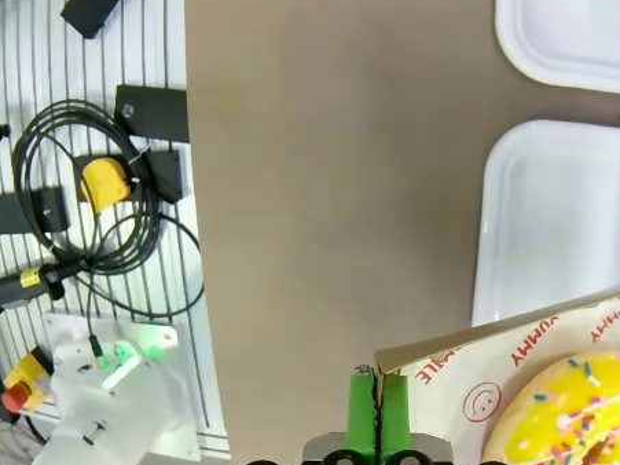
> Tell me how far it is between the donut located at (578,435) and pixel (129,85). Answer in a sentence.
The actual distance between the donut located at (578,435) and pixel (129,85) is close to 0.558 m.
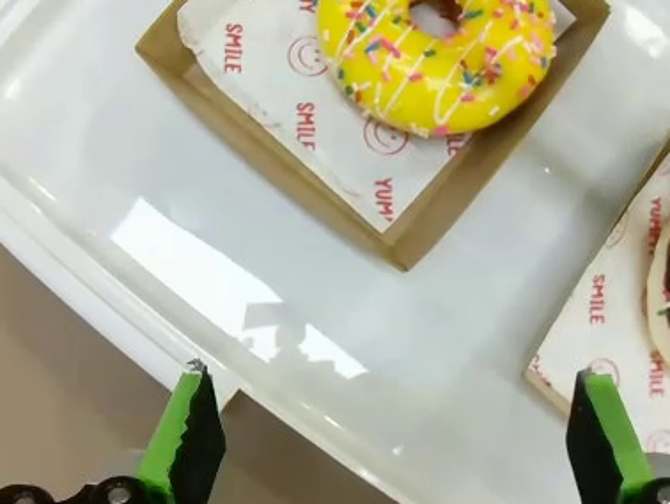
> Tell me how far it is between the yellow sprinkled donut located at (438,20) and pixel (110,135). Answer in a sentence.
The actual distance between the yellow sprinkled donut located at (438,20) and pixel (110,135) is close to 0.141 m.
